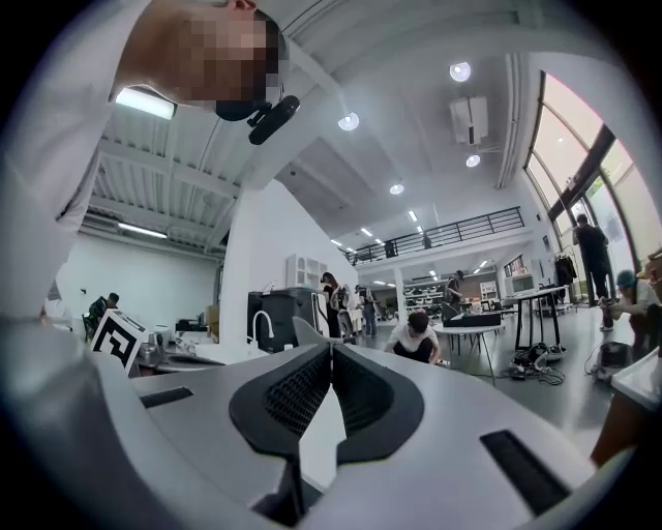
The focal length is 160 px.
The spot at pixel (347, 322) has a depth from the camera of 2.61 meters.
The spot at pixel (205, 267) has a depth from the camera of 3.64 meters.
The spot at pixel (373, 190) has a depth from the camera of 5.91 meters.
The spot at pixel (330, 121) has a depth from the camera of 1.02 meters.
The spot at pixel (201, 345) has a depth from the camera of 1.02 meters.
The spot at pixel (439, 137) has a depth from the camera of 3.55 meters.
